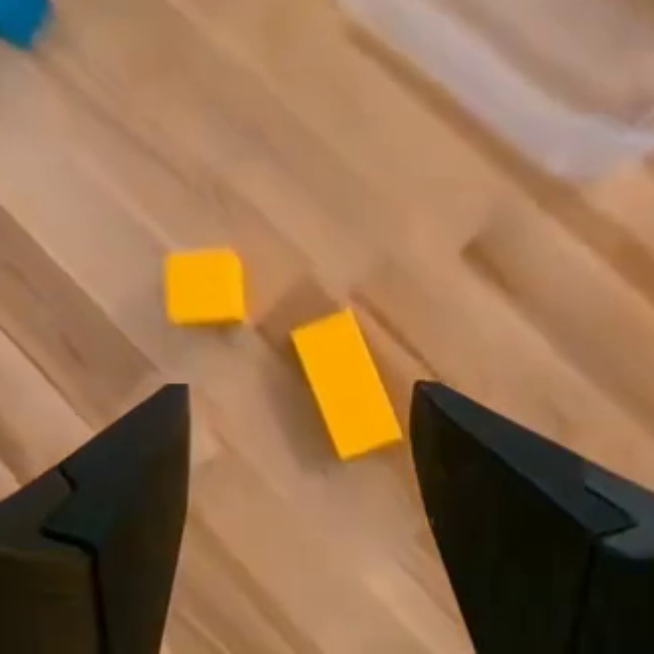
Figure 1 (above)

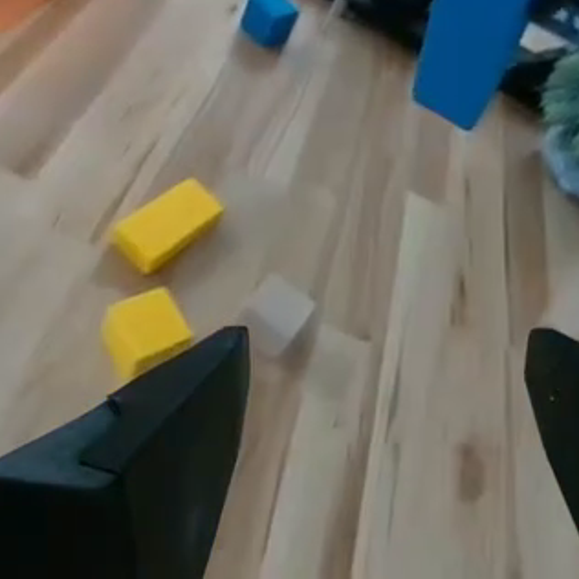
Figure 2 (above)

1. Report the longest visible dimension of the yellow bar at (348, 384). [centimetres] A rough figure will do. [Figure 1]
6
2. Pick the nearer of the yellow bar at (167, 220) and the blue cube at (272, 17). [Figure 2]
yellow bar
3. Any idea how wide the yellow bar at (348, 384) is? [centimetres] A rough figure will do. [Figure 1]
3
